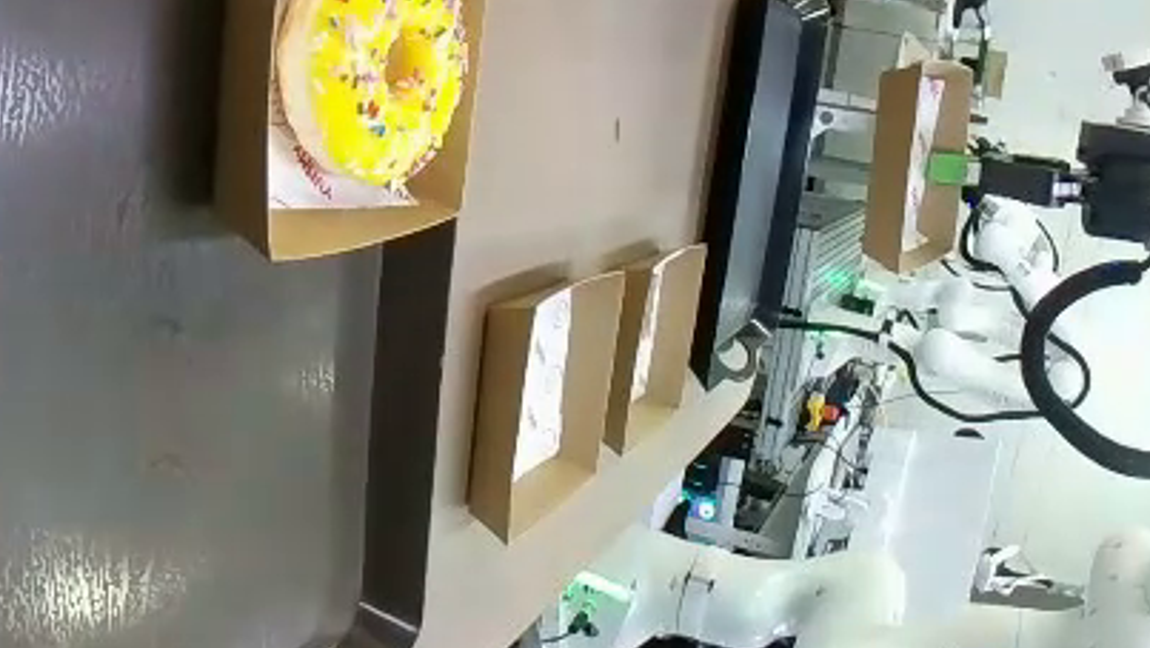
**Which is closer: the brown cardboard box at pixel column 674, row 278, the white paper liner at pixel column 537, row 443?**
The white paper liner

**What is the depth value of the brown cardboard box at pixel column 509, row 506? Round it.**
About 61 cm

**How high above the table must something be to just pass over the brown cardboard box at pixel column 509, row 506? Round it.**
About 3 cm

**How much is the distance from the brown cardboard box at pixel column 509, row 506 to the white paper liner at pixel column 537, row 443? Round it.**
About 6 cm

